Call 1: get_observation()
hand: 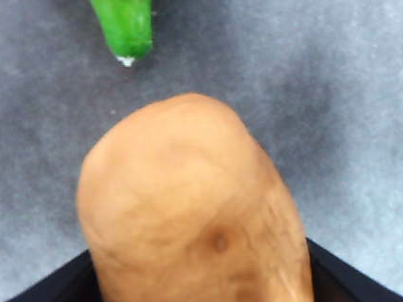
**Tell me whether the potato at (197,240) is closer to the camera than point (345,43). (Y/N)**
Y

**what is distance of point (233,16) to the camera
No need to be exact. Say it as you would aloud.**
fifteen centimetres

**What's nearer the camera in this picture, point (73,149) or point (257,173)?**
point (257,173)

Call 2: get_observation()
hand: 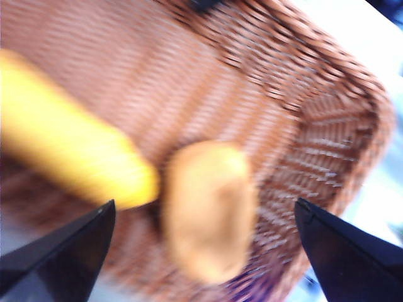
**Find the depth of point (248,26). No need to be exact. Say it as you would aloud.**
twenty-two centimetres

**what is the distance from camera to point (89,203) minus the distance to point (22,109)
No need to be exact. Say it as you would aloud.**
five centimetres

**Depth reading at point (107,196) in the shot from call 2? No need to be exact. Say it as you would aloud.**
twenty centimetres

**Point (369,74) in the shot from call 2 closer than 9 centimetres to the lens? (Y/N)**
N

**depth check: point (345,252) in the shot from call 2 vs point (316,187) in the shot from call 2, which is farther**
point (316,187) in the shot from call 2

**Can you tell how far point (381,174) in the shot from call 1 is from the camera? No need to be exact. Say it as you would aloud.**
sixteen centimetres

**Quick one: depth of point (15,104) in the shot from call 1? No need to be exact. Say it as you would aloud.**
fourteen centimetres

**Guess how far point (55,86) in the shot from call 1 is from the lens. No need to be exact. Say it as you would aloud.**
fourteen centimetres

